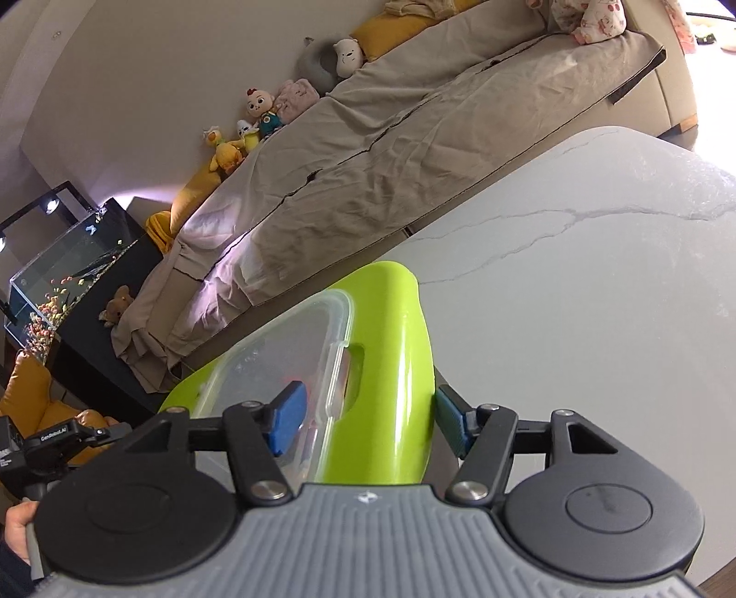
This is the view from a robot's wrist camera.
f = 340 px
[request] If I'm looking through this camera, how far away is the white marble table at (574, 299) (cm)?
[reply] 28.0 centimetres
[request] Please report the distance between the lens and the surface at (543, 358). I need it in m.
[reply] 0.266 metres
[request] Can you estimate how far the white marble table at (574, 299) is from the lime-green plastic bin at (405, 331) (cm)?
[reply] 22.4 centimetres
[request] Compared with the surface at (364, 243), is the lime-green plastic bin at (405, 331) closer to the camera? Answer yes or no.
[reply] Yes
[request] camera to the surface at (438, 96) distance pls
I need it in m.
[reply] 1.043 metres
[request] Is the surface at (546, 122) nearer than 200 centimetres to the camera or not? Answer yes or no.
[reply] Yes
